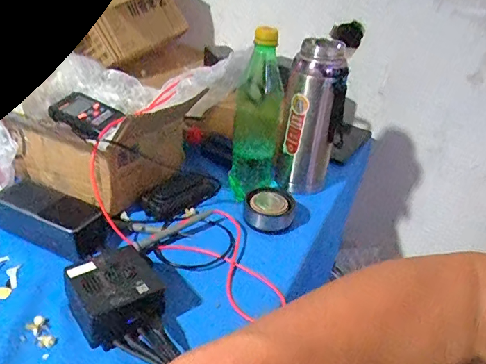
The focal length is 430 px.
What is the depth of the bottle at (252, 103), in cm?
59.2
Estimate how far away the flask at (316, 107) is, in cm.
63.2
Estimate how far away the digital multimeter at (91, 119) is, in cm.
63.1
